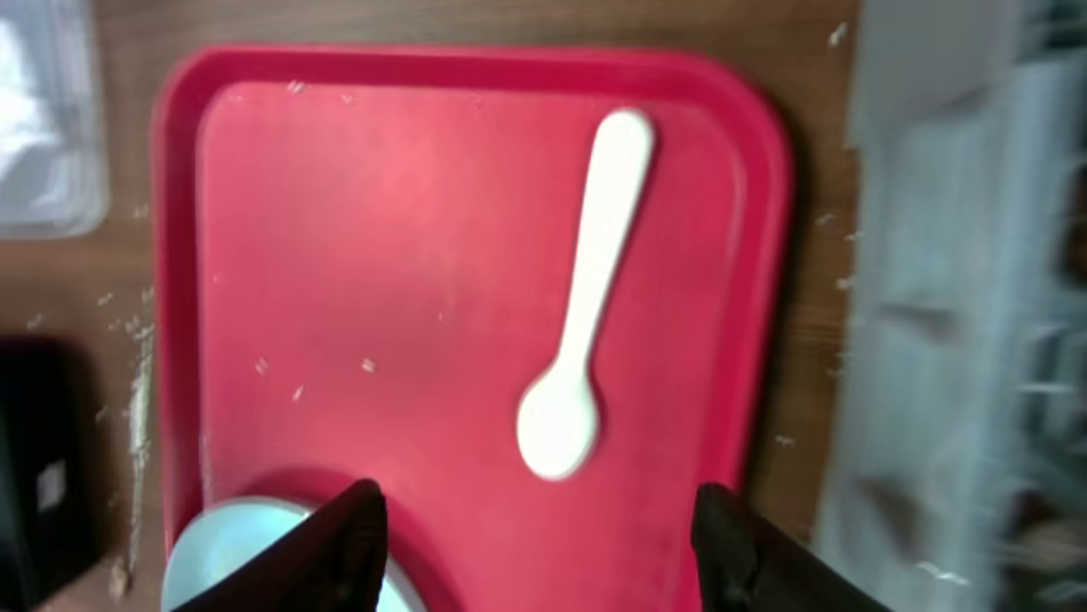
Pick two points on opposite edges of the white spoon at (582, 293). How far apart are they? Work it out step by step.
Physical span ≈ 15.8 cm
Endpoints: (547, 477), (618, 110)
Span in the image = √((618 - 547)² + (477 - 110)²) = 374 px
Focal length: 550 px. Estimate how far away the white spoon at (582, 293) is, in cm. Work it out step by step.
Distance = focal length · physical span / span in the image = 550 · 15.8 / 374 = 23.2 cm
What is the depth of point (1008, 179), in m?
0.10
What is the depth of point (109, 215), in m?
0.32
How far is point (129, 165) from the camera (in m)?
0.31
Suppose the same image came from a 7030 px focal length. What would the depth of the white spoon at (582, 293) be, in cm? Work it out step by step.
Distance = focal length · physical span / span in the image = 7030 · 15.8 / 374 = 297.0 cm
